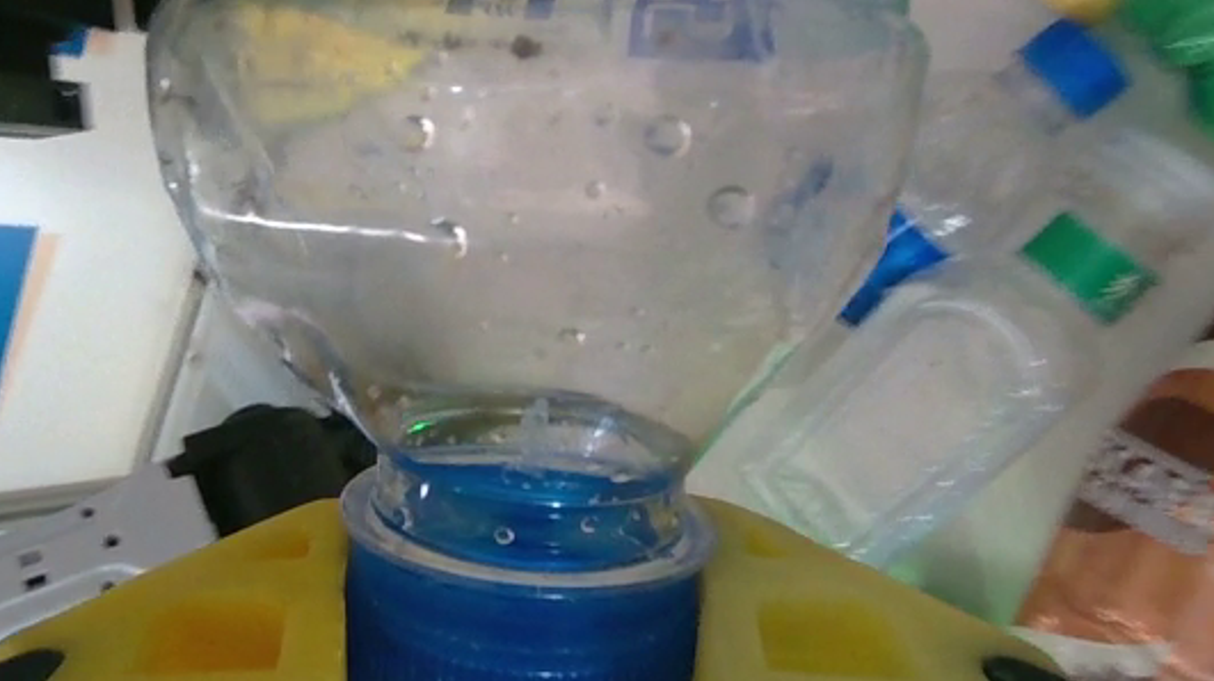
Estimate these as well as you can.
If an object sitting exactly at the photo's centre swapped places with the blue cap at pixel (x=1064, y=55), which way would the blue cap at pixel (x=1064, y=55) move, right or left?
left
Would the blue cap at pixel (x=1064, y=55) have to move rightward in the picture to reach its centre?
no
